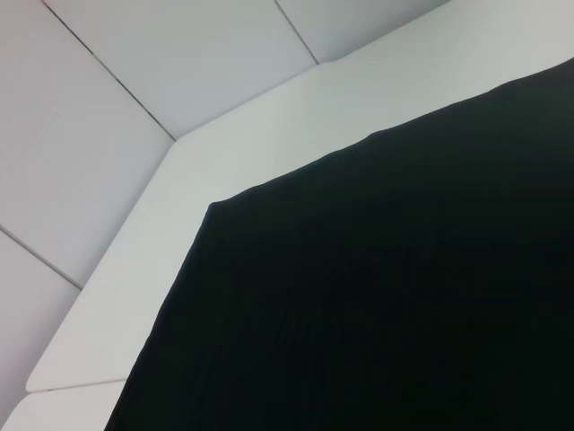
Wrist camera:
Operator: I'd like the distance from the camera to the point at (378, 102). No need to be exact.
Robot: 727 millimetres.
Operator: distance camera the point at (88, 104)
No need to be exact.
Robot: 1063 millimetres.
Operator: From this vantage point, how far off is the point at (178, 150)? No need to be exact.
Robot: 1142 millimetres.
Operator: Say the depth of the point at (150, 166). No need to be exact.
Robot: 1151 millimetres.
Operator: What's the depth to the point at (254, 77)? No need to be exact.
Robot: 1028 millimetres.
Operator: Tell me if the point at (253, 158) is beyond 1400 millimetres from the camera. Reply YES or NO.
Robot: NO.
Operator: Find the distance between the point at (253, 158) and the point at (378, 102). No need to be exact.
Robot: 235 millimetres.
